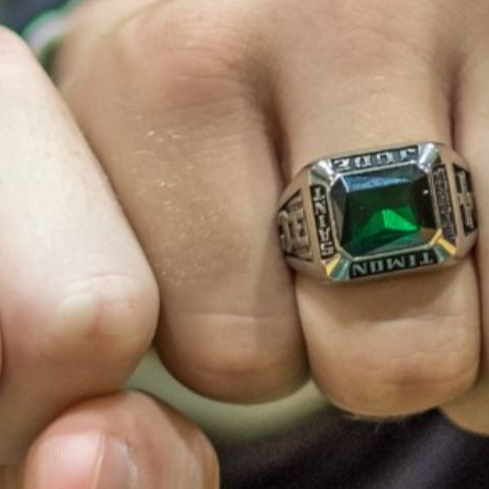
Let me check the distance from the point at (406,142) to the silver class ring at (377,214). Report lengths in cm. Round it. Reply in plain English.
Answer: Straight-line distance, the point at (406,142) to the silver class ring at (377,214): 1 centimetre.
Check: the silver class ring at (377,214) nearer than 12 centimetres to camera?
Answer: No.
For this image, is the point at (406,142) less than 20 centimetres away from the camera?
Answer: No.
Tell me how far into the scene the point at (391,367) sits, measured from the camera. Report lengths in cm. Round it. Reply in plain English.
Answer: Seen from the camera, the point at (391,367) lies at a depth of 26 centimetres.
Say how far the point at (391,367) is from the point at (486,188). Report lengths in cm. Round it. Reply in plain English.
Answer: As the crow flies, the point at (391,367) to the point at (486,188) is 2 centimetres.
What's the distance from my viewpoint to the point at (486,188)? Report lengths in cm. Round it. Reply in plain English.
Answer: As far as I can tell, the point at (486,188) is 26 centimetres from the camera.
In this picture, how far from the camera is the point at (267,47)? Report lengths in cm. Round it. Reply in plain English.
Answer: The point at (267,47) sits 26 centimetres from the camera.
